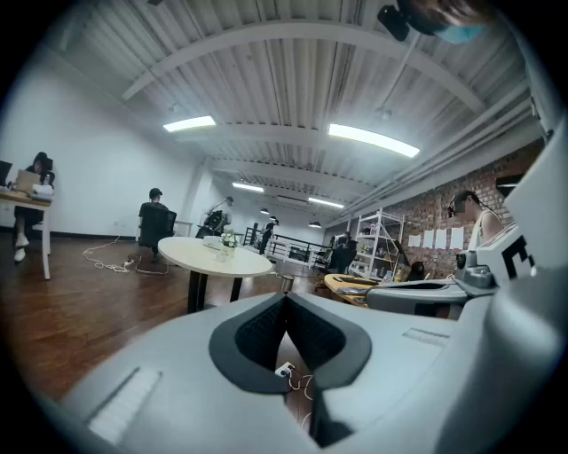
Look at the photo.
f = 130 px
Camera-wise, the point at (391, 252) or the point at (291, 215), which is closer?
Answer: The point at (391, 252).
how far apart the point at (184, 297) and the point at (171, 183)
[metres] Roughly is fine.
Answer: Approx. 3.2 m.
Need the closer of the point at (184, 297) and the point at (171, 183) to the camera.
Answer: The point at (184, 297).
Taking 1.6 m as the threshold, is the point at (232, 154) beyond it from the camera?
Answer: Yes.
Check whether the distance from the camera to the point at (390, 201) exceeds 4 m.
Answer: No.
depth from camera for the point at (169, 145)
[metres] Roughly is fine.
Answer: Approx. 2.5 m.
